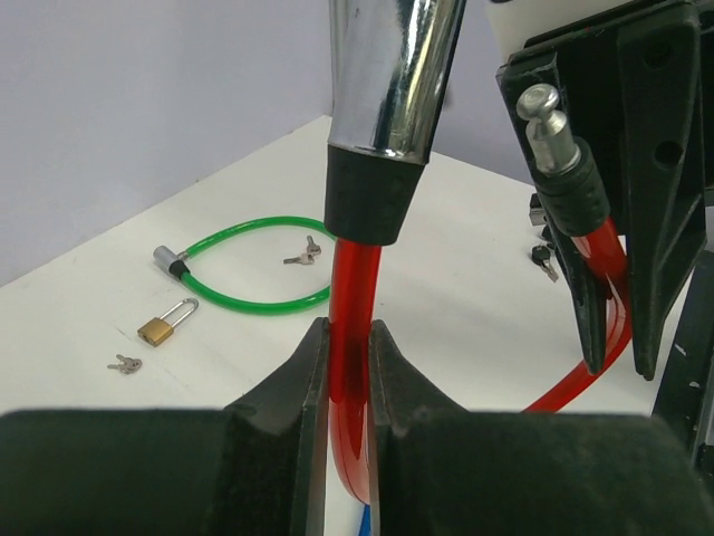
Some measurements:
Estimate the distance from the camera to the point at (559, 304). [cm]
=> 52.6
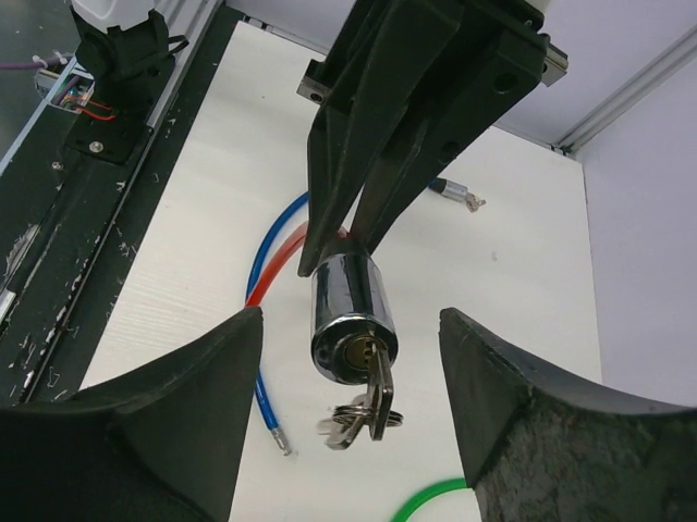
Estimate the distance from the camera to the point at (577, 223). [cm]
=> 78.1
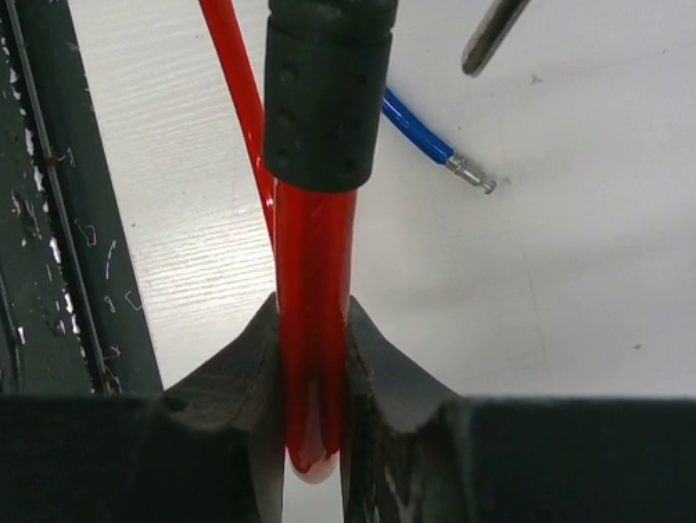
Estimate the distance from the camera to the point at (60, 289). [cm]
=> 33.8
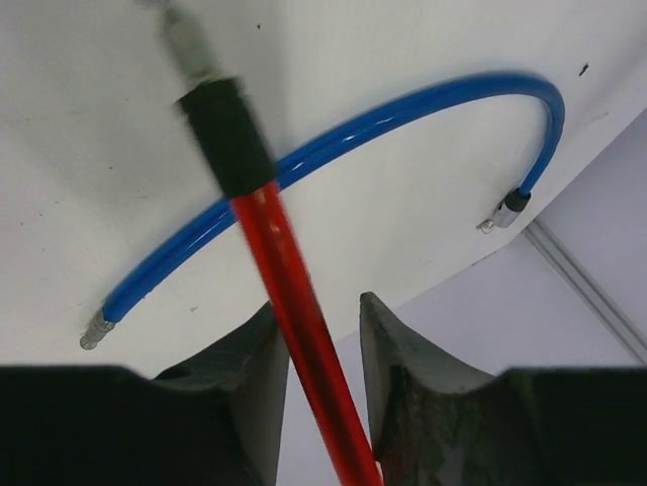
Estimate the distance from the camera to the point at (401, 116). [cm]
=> 19.9
